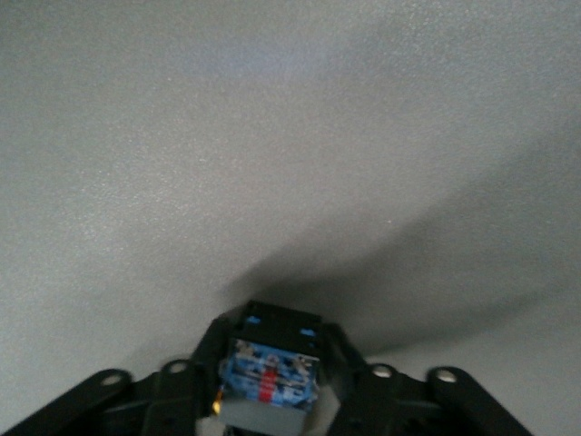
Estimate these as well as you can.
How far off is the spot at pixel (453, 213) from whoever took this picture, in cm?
13.4 centimetres from the camera.
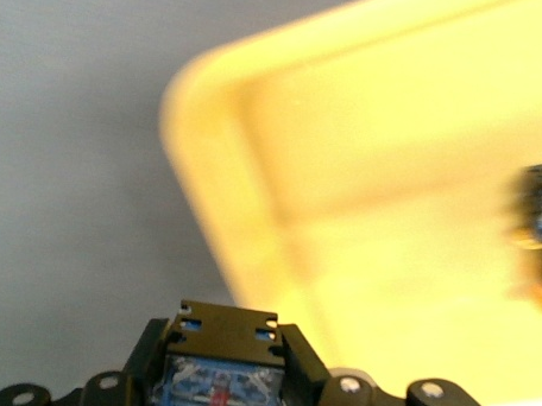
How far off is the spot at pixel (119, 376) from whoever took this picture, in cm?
12.2 centimetres from the camera.
